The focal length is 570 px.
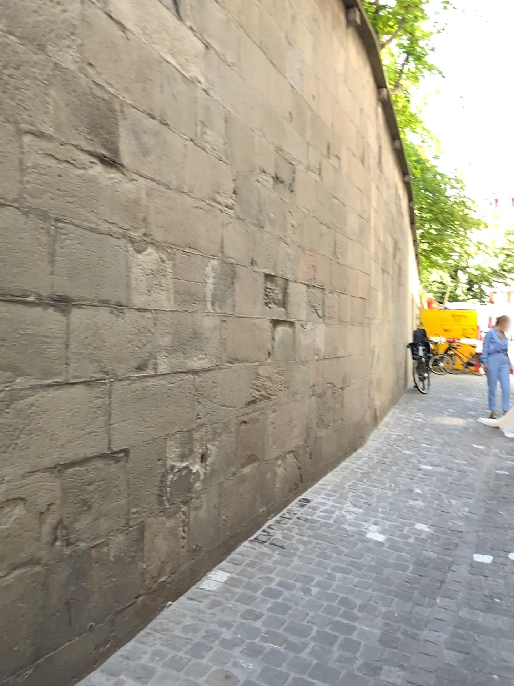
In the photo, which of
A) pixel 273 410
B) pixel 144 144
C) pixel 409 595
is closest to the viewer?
pixel 144 144

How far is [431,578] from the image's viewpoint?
3.07 meters

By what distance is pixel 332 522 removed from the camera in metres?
3.80

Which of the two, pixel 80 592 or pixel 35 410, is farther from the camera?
pixel 80 592

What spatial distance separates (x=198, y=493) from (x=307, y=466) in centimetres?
180

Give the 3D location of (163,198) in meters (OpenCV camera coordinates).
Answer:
(-0.44, -0.67, 2.67)

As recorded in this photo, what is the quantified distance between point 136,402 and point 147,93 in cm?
137

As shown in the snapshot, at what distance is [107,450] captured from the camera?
7.56 ft

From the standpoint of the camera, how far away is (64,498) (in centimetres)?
210

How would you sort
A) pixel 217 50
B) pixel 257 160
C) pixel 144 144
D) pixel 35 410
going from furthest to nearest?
pixel 257 160, pixel 217 50, pixel 144 144, pixel 35 410

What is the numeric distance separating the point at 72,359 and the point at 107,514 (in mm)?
663

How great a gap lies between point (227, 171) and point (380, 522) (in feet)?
8.13

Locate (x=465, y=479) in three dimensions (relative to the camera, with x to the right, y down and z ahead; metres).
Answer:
(1.80, 1.20, 4.95)

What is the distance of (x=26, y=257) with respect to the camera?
1.94 meters

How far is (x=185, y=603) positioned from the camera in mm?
2723

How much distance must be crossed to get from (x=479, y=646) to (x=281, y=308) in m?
2.38

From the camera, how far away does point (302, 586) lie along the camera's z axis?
2.91 m

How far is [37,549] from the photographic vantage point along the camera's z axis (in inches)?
78.6

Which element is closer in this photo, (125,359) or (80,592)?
(80,592)

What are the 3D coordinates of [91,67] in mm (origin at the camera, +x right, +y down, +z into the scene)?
(-649, -1063, 2215)

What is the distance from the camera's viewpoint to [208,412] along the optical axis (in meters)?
3.09

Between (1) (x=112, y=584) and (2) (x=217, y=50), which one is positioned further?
(2) (x=217, y=50)

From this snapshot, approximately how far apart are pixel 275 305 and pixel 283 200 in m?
0.80
